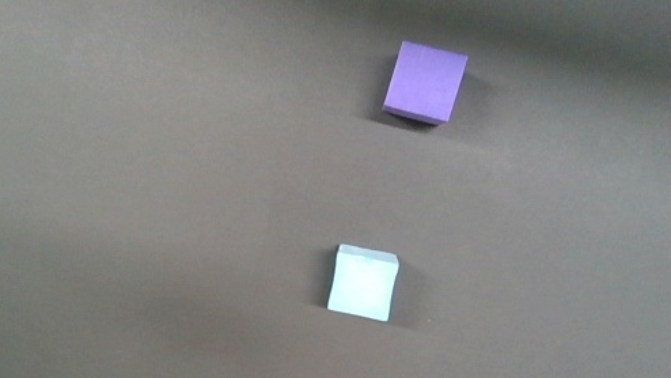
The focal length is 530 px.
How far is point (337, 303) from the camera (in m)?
0.533
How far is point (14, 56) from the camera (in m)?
0.607
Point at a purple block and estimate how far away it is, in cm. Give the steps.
Location: (427, 76)
Edges: (415, 118), (435, 49)
Size in the image = sqrt((435 - 415)^2 + (118 - 49)^2) = 72 px
Actual size: about 6.5 cm
Distance = focal length * actual size / size in the image = 530 * 6.5 / 72 = 47.8 cm
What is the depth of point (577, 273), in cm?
54.9
